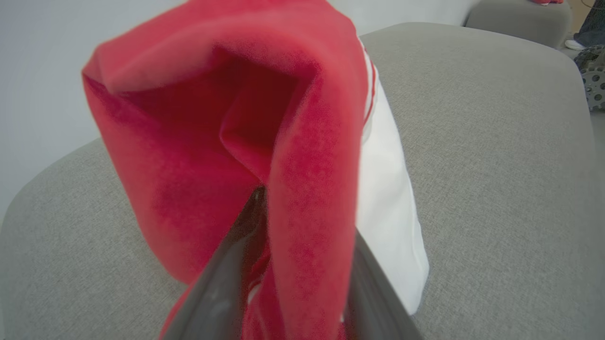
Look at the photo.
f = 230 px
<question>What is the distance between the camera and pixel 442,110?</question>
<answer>Approximately 10.0 in</answer>
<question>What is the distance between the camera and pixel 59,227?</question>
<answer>Approximately 6.2 in</answer>
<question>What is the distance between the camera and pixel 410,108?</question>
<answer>Approximately 10.1 in</answer>
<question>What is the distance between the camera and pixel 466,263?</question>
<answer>Approximately 5.3 in</answer>
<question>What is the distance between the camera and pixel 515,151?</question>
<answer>Approximately 8.3 in</answer>
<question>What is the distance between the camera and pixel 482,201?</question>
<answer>Approximately 6.6 in</answer>
